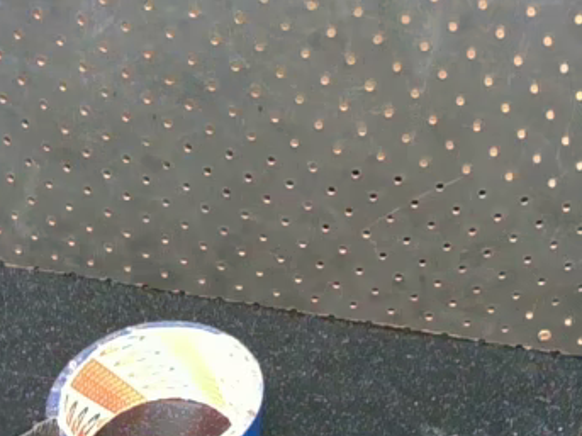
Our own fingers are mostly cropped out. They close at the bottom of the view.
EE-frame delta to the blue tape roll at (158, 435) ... left by 0.085 m; down by 0.139 m; forward by 0.128 m
